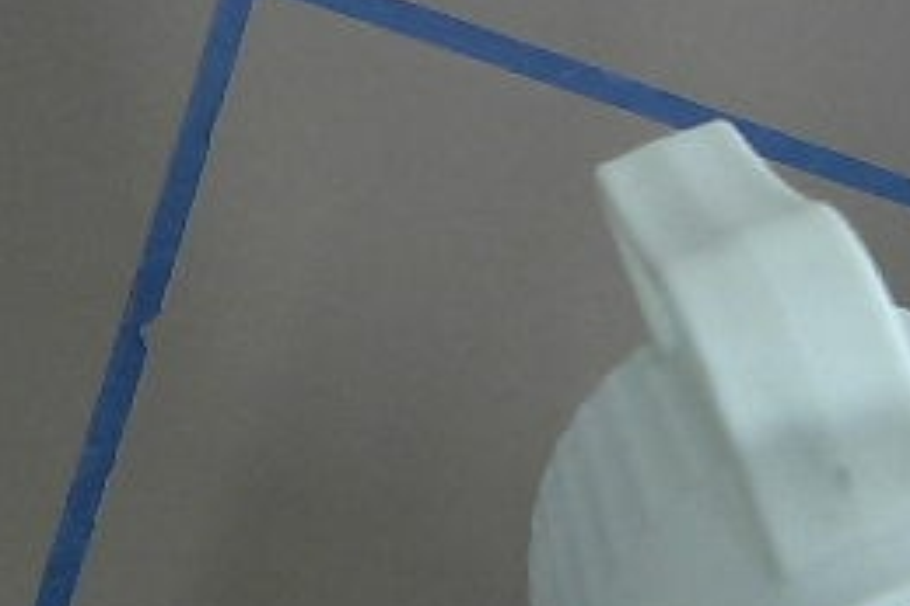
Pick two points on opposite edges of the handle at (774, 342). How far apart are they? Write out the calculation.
Real size ≈ 2.5 cm
Edge pixels: (687, 377), (888, 297)
Size in the image = √((888 - 687)² + (377 - 297)²) = 216 px
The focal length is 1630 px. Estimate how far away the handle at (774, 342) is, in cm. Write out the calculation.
Depth = focal length × real size / size in the image = 1630 × 2.5 / 216 = 18.9 cm
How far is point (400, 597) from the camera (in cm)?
47.7
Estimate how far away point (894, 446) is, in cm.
18.0
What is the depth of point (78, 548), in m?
0.431
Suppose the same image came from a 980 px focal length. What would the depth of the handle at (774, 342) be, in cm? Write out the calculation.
Depth = focal length × real size / size in the image = 980 × 2.5 / 216 = 11.3 cm
